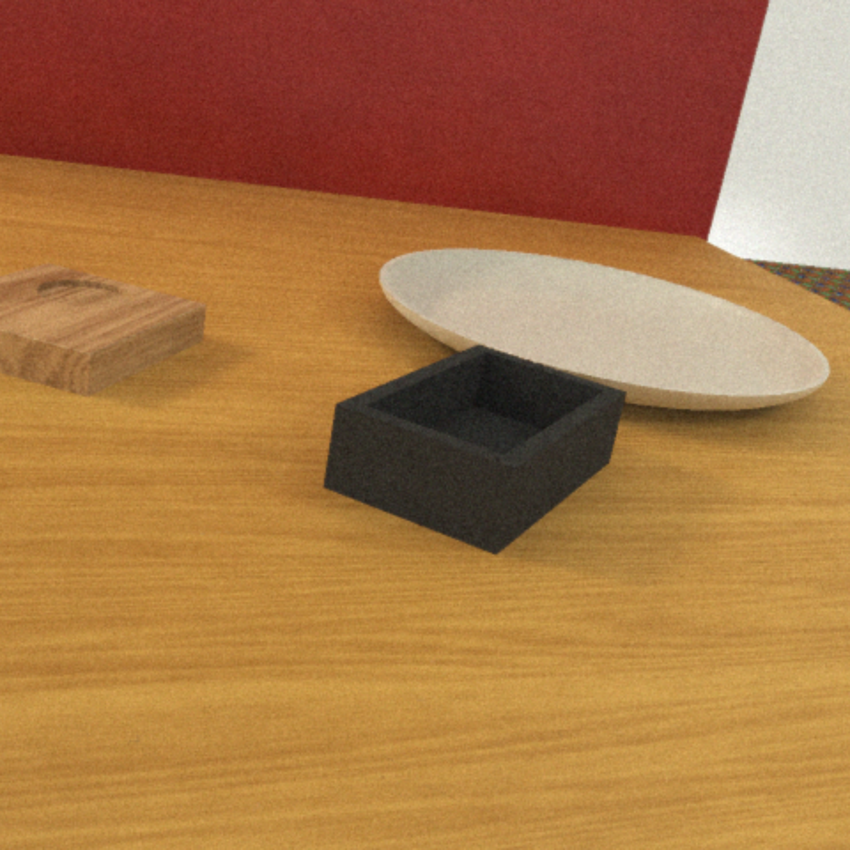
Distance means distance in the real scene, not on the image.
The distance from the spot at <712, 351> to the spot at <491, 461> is 33.8 centimetres.
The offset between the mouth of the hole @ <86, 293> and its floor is 0.3 centimetres.
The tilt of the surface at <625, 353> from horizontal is 0 degrees.
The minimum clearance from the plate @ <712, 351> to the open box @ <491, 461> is 3.5 centimetres.
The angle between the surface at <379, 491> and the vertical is 0 degrees.
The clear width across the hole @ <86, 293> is 4.2 centimetres.
